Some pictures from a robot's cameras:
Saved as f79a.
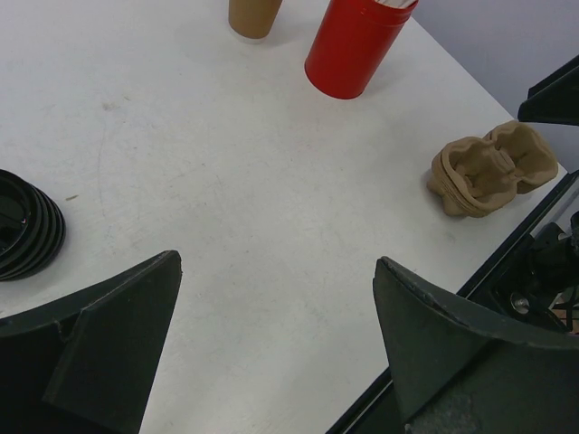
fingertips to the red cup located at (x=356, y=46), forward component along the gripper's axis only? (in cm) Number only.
39.4
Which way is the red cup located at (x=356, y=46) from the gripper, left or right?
right
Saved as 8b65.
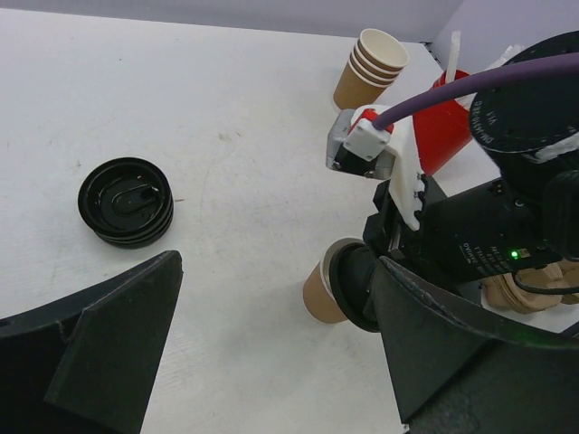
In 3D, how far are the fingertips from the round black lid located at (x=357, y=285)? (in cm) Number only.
18.4
